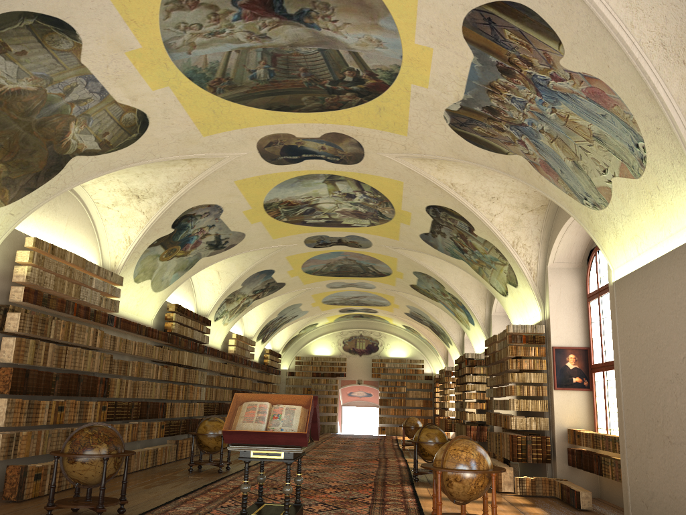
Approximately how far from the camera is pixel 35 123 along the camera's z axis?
32.2ft

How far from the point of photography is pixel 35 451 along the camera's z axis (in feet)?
37.6

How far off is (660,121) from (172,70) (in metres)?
7.45

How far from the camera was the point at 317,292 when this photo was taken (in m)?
29.8

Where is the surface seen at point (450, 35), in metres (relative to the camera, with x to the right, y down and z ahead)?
(1.53, -3.34, 8.47)

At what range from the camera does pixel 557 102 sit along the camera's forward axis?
8.51 m

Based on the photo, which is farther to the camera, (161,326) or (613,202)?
(161,326)

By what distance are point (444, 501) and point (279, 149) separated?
8346 millimetres

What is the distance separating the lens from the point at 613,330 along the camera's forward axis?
33.3 feet

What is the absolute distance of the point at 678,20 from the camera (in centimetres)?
656

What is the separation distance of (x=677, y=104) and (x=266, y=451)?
7093 millimetres

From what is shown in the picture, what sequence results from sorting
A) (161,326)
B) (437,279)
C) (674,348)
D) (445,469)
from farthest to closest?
(437,279) > (161,326) > (445,469) > (674,348)

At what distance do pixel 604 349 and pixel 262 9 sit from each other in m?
9.81

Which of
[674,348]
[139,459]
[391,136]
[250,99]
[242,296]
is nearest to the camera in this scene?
[674,348]

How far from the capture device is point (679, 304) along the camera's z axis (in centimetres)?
768

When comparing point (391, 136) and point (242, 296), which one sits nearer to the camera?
point (391, 136)

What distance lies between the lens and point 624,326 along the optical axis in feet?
31.0

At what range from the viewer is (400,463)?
1953 centimetres

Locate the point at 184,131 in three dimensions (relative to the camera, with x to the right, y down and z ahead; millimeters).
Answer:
(-3192, -2784, 11968)

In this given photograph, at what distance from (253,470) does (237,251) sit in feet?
23.7

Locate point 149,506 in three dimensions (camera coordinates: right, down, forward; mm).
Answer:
(-3390, 4142, 10381)

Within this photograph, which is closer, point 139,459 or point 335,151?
point 335,151

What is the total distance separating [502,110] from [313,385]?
31157mm
